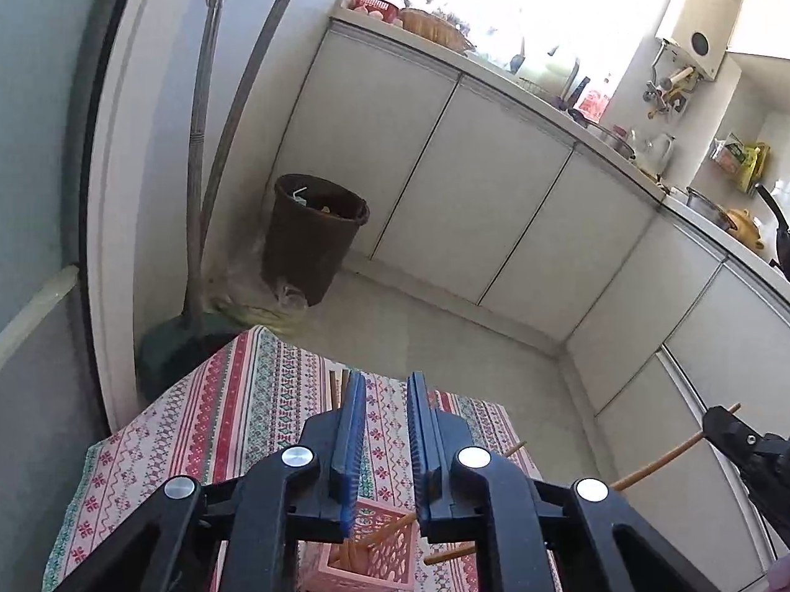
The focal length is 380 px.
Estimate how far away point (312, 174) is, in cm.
109.9
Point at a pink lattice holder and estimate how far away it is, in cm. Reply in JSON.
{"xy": [391, 558], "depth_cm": 26.7}
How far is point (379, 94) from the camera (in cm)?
96.9
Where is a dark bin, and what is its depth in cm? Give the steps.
Pixel: (309, 242)
Edge pixels: (270, 221), (345, 255)
Size in pixels = √((345 − 270)² + (255 − 221)²) = 82 px
Actual size ≈ 21.1 cm
Depth = focal length × actual size / size in pixels = 380 × 21.1 / 82 = 97.8 cm
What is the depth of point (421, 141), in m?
1.03
